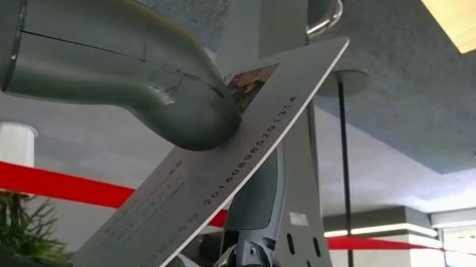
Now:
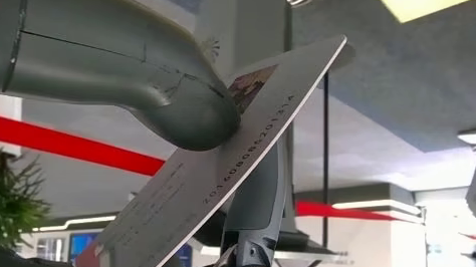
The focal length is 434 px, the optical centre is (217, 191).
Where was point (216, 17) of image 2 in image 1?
[237, 51]
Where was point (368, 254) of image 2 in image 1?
out of view
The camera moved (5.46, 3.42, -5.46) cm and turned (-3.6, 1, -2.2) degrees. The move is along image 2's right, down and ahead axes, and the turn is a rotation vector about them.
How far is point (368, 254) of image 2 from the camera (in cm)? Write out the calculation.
Match in image 1: out of view, so can't triangulate
Estimated depth: about 545.8 cm
